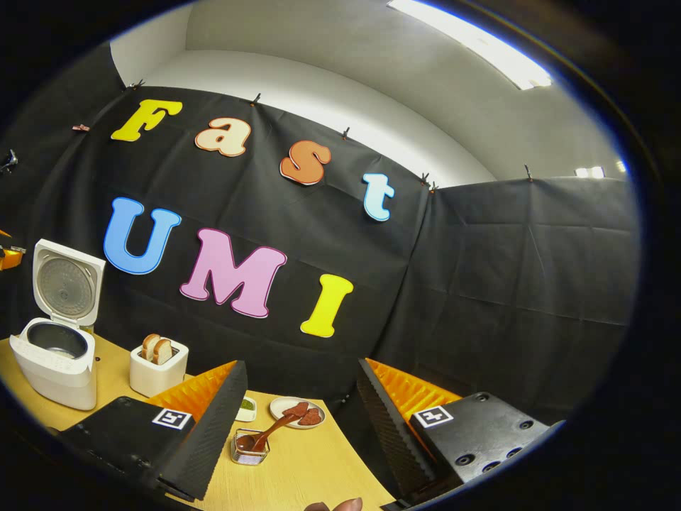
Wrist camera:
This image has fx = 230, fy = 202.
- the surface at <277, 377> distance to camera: 81 cm.
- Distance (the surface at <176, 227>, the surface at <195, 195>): 16 cm.
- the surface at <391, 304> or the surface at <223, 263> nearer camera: The surface at <223, 263>.
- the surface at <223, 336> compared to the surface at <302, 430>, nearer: The surface at <302, 430>.
